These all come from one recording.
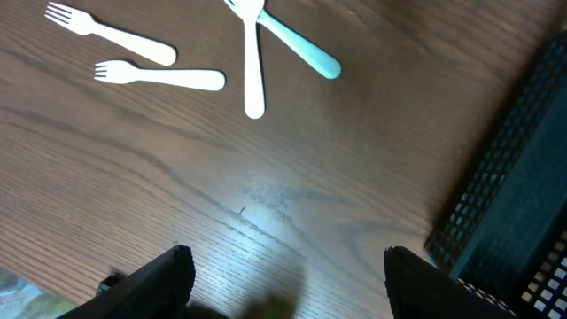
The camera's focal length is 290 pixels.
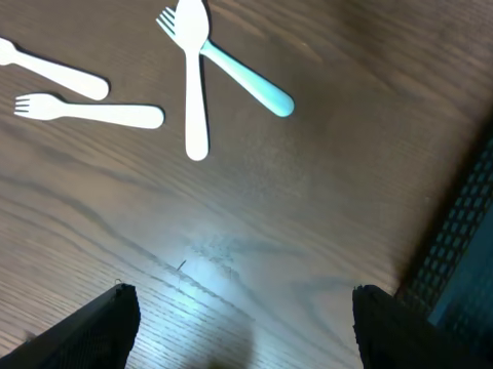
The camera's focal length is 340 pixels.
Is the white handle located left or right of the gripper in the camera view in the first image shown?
Left.

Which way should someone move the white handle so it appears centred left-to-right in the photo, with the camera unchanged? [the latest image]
Right.

